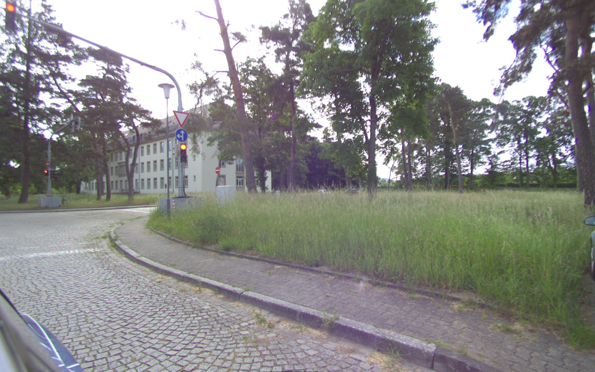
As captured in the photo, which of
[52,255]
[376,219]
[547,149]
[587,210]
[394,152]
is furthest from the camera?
[547,149]

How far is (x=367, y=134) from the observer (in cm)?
2154

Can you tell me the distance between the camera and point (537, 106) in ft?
262

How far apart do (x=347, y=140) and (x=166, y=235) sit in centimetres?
1443

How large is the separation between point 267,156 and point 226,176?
3204 cm

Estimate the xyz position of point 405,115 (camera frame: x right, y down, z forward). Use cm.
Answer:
(729, -435, 1996)

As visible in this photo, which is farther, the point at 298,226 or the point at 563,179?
the point at 563,179

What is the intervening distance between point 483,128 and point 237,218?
146 ft

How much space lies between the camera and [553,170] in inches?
3077

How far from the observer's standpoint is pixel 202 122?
18124mm

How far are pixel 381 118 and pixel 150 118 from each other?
78.4ft

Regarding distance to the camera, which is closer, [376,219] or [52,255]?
[376,219]

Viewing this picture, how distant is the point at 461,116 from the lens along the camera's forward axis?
46.5m

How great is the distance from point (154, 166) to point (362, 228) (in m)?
66.3

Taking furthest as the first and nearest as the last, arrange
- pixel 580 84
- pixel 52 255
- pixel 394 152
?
1. pixel 394 152
2. pixel 52 255
3. pixel 580 84

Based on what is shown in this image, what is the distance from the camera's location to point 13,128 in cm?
3076

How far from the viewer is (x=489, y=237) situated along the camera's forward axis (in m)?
4.40

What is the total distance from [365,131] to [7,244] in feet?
62.4

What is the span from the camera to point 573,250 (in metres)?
3.94

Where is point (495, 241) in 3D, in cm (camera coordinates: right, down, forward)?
(295, 80, 451)

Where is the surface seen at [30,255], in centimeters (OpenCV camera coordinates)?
(-638, 166, 752)

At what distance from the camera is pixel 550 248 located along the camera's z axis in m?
4.18

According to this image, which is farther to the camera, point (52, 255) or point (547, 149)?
point (547, 149)
